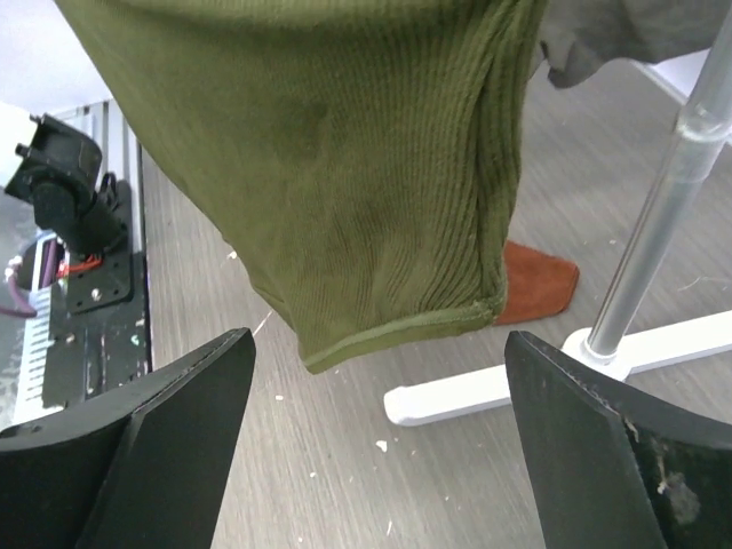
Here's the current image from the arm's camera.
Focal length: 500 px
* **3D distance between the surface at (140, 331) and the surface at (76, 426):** 19.2 in
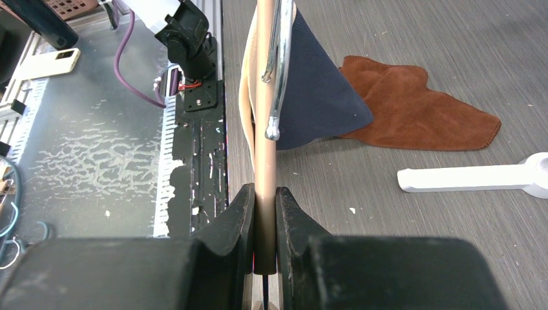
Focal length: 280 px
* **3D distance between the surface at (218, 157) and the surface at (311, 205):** 7.4 in
